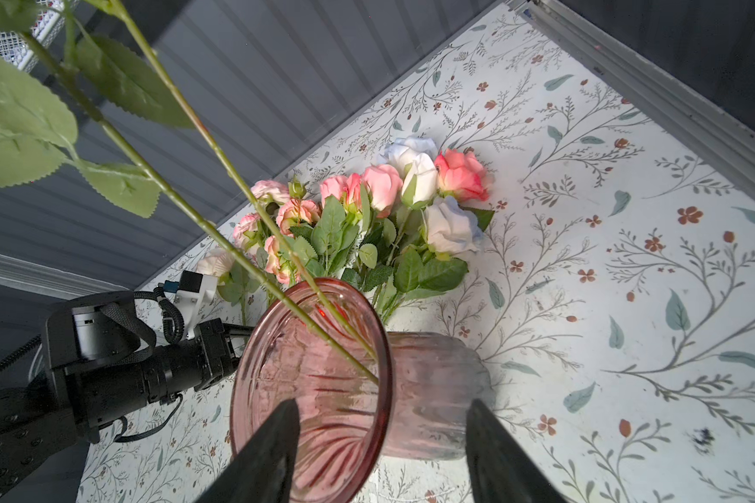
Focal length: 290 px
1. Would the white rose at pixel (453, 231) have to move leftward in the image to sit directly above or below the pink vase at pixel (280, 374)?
Yes
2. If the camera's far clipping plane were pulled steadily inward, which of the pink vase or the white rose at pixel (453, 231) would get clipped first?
The white rose
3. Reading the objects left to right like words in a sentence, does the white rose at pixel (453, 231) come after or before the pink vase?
After
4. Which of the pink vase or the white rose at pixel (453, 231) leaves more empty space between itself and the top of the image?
The pink vase
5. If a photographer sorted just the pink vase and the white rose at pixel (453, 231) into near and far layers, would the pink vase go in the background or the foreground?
The foreground
